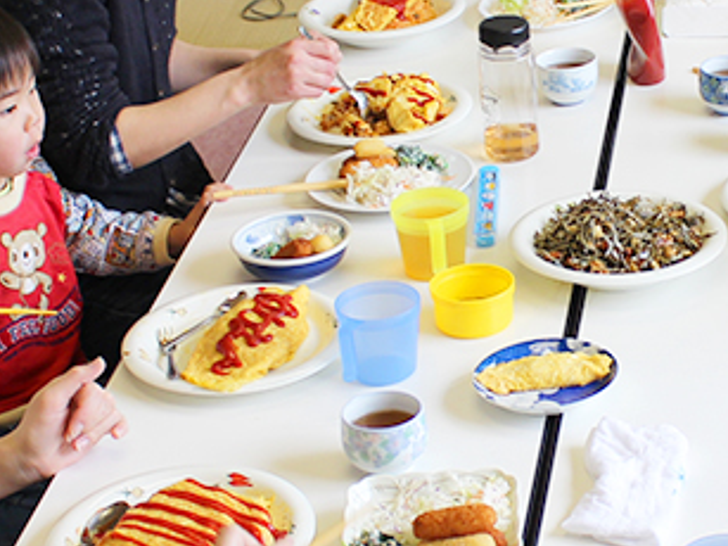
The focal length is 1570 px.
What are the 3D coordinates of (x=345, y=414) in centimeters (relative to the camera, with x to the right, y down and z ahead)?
(-2, 13, 152)

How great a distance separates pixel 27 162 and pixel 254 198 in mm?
288

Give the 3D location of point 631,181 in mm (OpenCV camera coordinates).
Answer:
(350, -119, 2030)

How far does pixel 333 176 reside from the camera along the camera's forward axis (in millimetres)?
2148

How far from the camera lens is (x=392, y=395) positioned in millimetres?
1534

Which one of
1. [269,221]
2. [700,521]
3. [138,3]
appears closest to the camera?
[700,521]

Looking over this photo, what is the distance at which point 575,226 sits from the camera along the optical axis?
1839mm

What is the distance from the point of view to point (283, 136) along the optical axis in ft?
7.63

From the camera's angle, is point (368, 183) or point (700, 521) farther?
point (368, 183)

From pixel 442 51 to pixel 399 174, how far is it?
0.56 m

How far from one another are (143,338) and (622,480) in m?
0.60

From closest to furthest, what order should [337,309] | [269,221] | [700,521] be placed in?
[700,521]
[337,309]
[269,221]

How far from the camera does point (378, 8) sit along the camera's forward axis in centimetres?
263

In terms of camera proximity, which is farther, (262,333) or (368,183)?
(368,183)

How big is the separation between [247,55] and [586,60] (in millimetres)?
648

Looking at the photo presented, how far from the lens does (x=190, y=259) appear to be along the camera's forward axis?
1.99 metres

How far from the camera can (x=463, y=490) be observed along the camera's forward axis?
143 cm

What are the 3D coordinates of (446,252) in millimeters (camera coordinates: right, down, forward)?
(98, -24, 1837)

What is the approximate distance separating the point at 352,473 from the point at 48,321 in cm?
78

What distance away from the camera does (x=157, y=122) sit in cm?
233

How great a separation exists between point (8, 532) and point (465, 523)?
3.64 feet

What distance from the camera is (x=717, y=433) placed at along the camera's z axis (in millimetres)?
1501

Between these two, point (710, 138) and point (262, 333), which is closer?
point (262, 333)
